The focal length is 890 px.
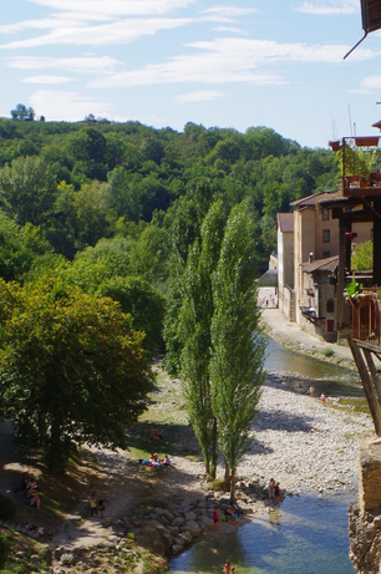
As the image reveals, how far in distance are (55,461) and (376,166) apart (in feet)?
80.3

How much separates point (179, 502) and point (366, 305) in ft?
80.9

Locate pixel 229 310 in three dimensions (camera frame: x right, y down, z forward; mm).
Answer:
(1648, 1033, 37458)

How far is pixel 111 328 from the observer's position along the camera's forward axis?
39.2 m

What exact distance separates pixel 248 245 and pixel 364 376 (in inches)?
820

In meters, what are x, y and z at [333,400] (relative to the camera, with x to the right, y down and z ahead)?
(9.04, 7.16, 55.60)

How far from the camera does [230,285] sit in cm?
3738

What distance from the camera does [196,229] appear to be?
61.7 m

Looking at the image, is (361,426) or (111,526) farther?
(361,426)

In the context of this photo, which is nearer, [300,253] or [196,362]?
[196,362]

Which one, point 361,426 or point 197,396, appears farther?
point 361,426

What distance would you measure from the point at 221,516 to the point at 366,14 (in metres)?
24.4

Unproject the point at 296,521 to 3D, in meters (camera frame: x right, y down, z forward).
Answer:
(4.53, 9.89, 36.54)

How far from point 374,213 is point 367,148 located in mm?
1338

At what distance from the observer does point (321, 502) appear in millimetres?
38480

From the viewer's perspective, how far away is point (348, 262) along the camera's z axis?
18542mm

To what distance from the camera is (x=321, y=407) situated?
53.5 meters

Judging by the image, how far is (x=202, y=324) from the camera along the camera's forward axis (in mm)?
39394

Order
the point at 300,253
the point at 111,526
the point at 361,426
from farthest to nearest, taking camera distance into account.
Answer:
the point at 300,253
the point at 361,426
the point at 111,526

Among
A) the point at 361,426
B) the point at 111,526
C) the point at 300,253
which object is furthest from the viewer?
the point at 300,253

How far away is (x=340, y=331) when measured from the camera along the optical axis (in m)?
16.7

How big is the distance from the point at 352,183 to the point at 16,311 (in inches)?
959

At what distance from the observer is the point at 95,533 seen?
3347cm
